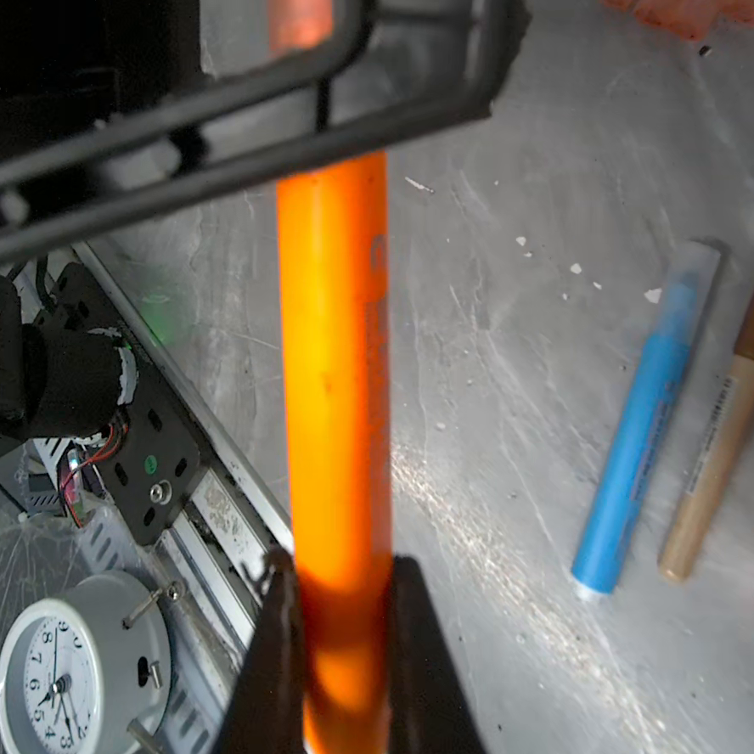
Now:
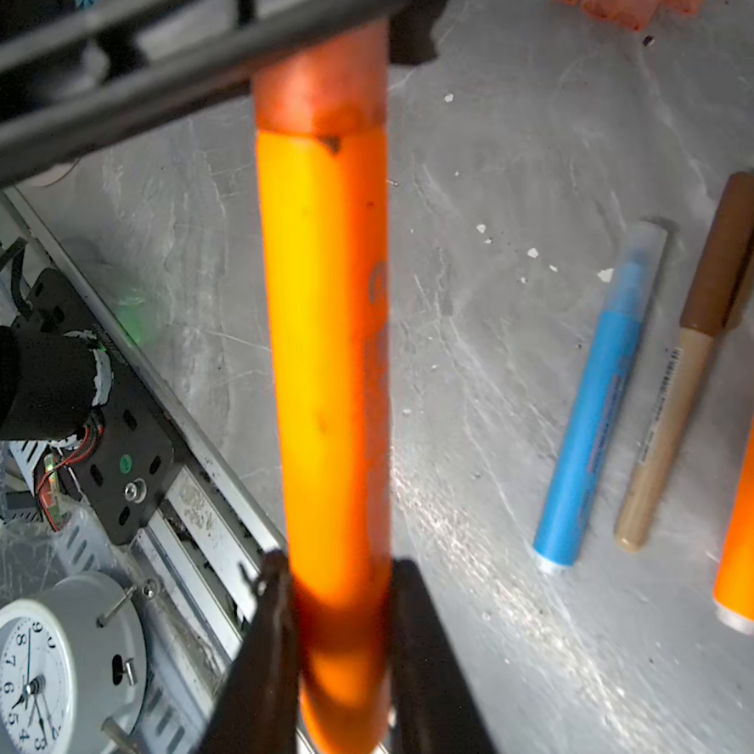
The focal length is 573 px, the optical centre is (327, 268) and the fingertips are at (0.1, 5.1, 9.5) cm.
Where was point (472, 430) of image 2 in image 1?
[508, 448]
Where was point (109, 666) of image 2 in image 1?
[135, 668]
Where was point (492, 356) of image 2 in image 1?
[530, 373]
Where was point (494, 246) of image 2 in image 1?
[535, 260]
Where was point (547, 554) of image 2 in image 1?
[585, 579]
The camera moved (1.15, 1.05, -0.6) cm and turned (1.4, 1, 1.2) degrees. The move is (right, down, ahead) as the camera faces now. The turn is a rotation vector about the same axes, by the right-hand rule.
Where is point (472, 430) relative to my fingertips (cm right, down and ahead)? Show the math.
Match in image 1: (508, 448)
Lens distortion: small
Corrected for the turn = (508, 448) rotated by (-1.4, -1, -1.2) degrees = (502, 459)
Parallax in x = 502 - 472 = 30 px
Pixels from centre = 502 - 327 = 175 px
Depth = (focal length * move right - pixels from centre * move ahead) / parallax = (573 * 1.15 - 175 * (-0.6)) / 30 = (658.95 - (-105)) / 30 = 763.95 / 30 = 25.5 cm
Right of the camera ~ 6.4 cm
Down from the camera ~ 6.7 cm
Offset = (right, down, depth) - fingertips = (6.4, 6.7, 25.5) - (0.1, 5.1, 9.5) = (6.3, 1.6, 16.0) cm
Between the fingers? no
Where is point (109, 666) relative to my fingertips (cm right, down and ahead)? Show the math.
Match in image 1: (135, 668)
Lens distortion: small
Corrected for the turn = (135, 668) rotated by (-1.4, -1, -1.2) degrees = (129, 696)
Parallax in y = 696 - 666 = 30 px
Pixels from centre = 696 - 268 = 428 px
Depth = (focal length * move down - pixels from centre * move ahead) / parallax = (573 * 1.05 - 428 * (-0.6)) / 30 = (601.65 - (-256.8)) / 30 = 858.45 / 30 = 28.6 cm
Right of the camera ~ -11.0 cm
Down from the camera ~ 18.6 cm
Offset = (right, down, depth) - fingertips = (-11.0, 18.6, 28.6) - (0.1, 5.1, 9.5) = (-11.1, 13.5, 19.1) cm
Between the fingers? no
